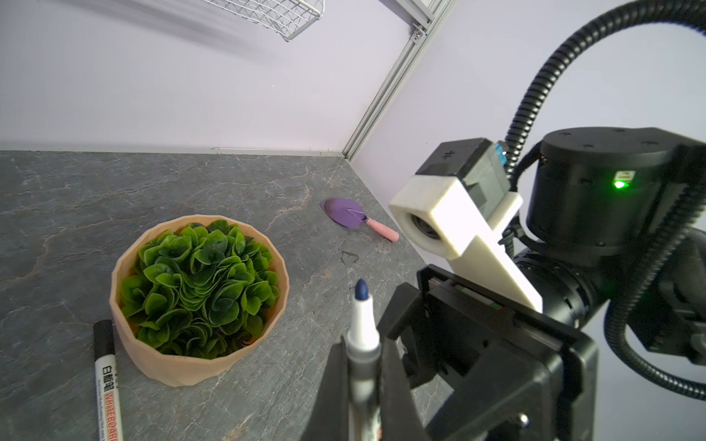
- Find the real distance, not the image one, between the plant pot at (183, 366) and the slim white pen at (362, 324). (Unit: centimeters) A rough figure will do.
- 18 centimeters
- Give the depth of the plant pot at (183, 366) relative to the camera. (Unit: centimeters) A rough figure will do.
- 18 centimeters
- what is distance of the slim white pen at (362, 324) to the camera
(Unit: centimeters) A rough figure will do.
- 8 centimeters
